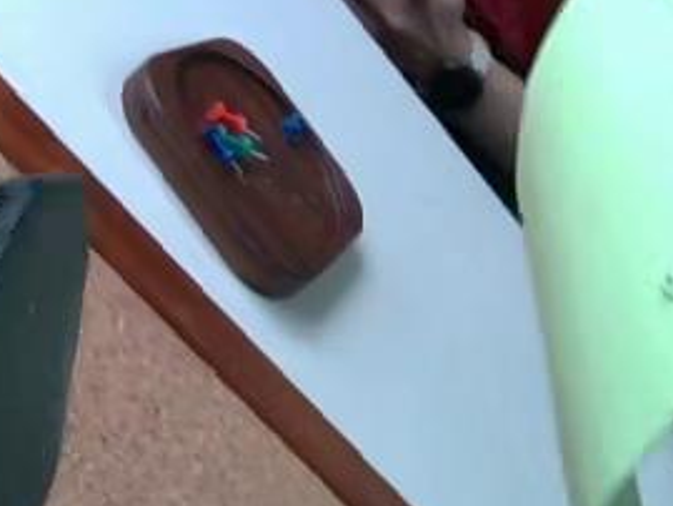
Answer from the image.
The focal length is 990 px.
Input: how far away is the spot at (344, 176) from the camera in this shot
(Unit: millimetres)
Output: 404 mm, roughly.
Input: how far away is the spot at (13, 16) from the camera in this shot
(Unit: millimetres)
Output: 296 mm, roughly.
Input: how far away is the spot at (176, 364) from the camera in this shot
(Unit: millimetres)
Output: 250 mm, roughly.
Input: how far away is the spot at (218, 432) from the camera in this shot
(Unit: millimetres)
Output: 251 mm, roughly.
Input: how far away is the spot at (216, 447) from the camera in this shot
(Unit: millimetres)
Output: 247 mm, roughly.
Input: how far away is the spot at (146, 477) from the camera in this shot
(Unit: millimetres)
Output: 221 mm, roughly.
